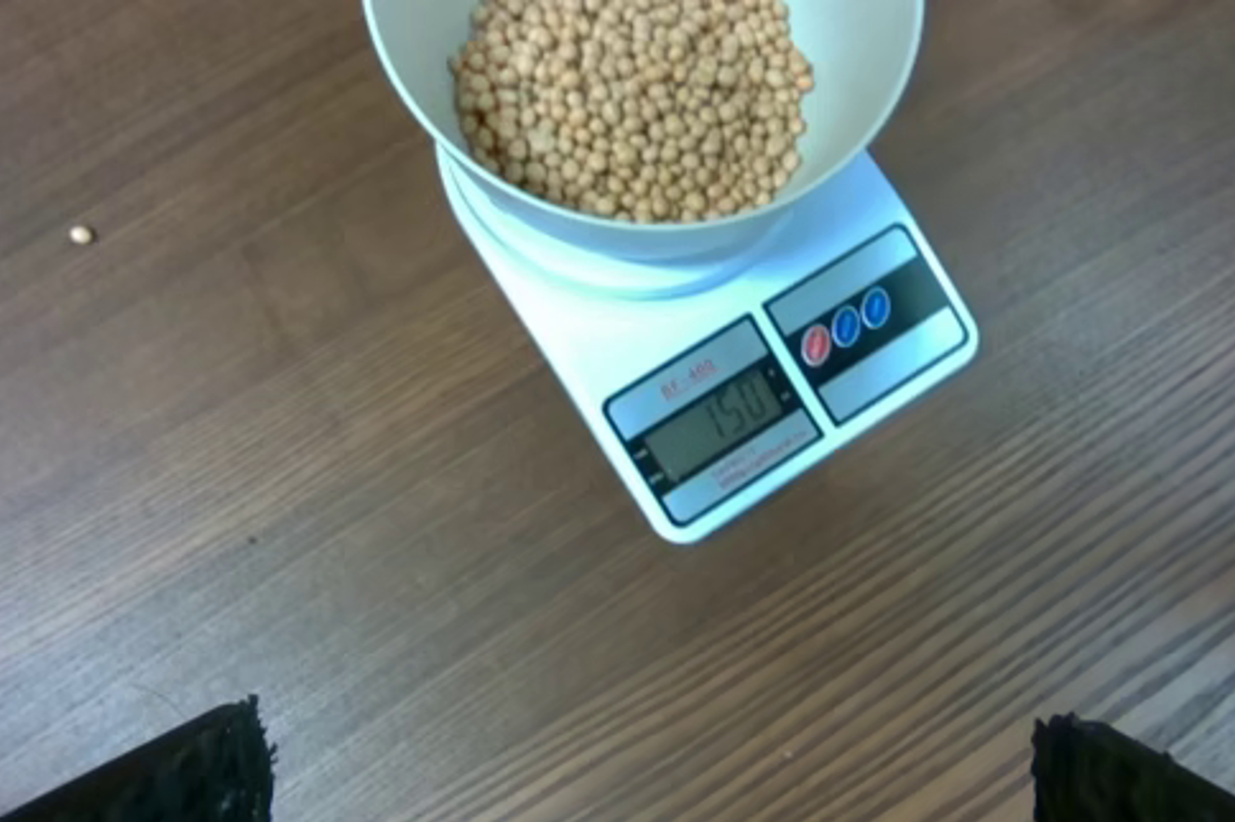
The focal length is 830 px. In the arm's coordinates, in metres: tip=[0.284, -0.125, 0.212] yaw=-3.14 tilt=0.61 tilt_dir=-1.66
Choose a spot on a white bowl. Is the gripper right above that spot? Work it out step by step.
White bowl: pixel (856, 37)
Going straight down, the gripper lands at: (631, 637)
Gap right in the image ≈ 0.071 m
Gap up in the image ≈ 0.204 m
Image right, in the arm's axes = (cos(yaw), sin(yaw)) = (cos(-3.14), sin(-3.14)) = (-1.000, -0.002)
Image up, in the arm's axes = (-sin(yaw), cos(yaw)) = (0.002, -1.000)
Move = gap right × image right + gap up × image up = 0.071 × (-1.000, -0.002) + 0.204 × (0.002, -1.000) = (-0.071, -0.204) m
Goal = tip + move = (0.284, -0.125) + (-0.071, -0.204) = (0.213, -0.329) m
Distance to move = √((-0.071)² + (-0.204)²) = 0.216 m
Lined up (within 0.02 m)? 0.216 ≥ 0.02, so no
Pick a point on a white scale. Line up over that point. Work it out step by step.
White scale: pixel (764, 348)
Going straight down, the gripper lands at: (631, 637)
Gap right in the image ≈ 0.048 m
Gap up in the image ≈ 0.110 m
Image right, in the arm's axes = (cos(yaw), sin(yaw)) = (cos(-3.14), sin(-3.14)) = (-1.000, -0.002)
Image up, in the arm's axes = (-sin(yaw), cos(yaw)) = (0.002, -1.000)
Move = gap right × image right + gap up × image up = 0.048 × (-1.000, -0.002) + 0.110 × (0.002, -1.000) = (-0.048, -0.110) m
Goal = tip + move = (0.284, -0.125) + (-0.048, -0.110) = (0.236, -0.235) m
Distance to move = √((-0.048)² + (-0.110)²) = 0.120 m
Already lined up (within 0.02 m)? 0.120 ≥ 0.02, so no
